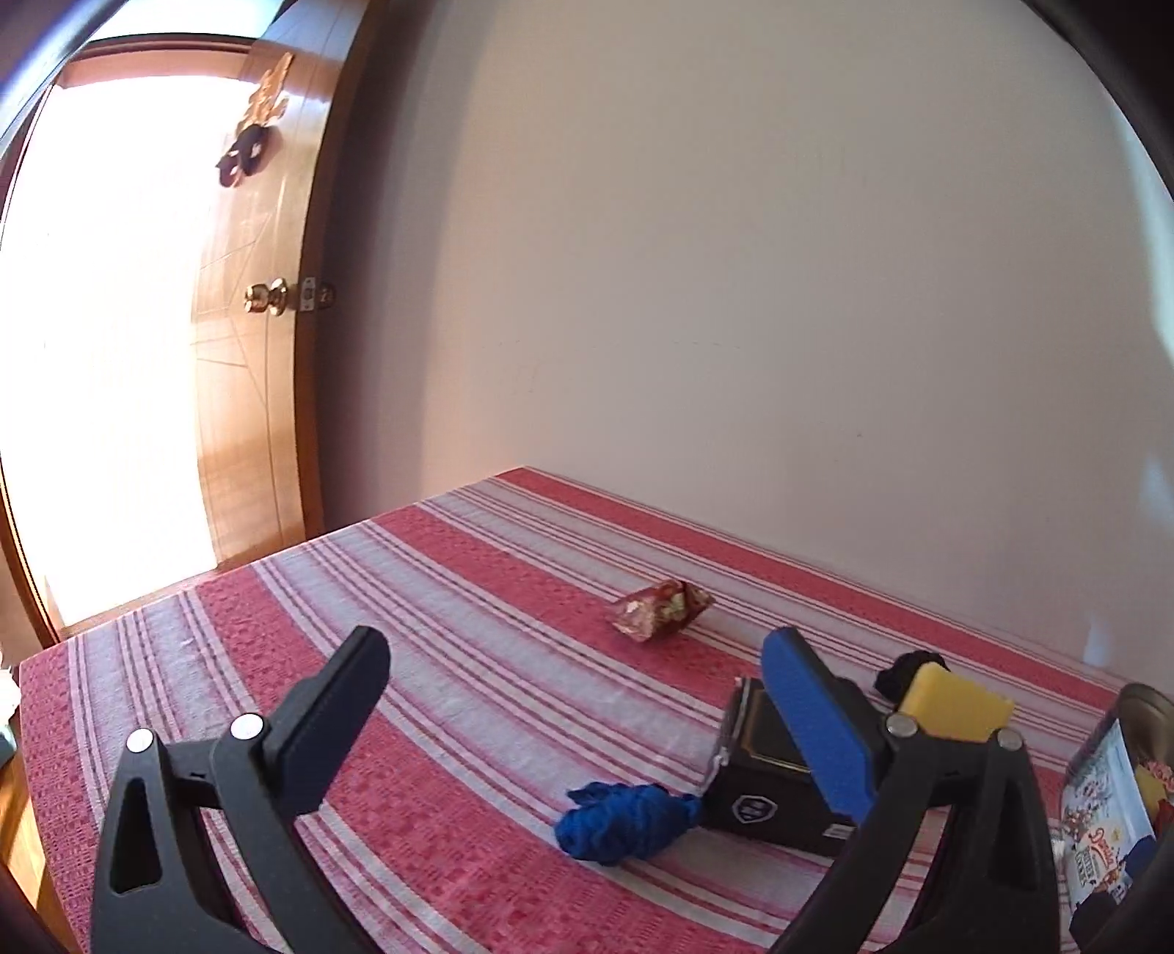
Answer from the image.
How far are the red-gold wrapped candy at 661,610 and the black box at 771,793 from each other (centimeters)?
Approximately 14.1 cm.

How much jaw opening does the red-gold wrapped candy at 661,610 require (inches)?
Probably around 1.3 in.

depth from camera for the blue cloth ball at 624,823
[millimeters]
It's about 132 mm away.

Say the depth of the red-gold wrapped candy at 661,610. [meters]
The red-gold wrapped candy at 661,610 sits about 0.265 m away.

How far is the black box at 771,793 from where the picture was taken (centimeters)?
Around 13.4 cm.

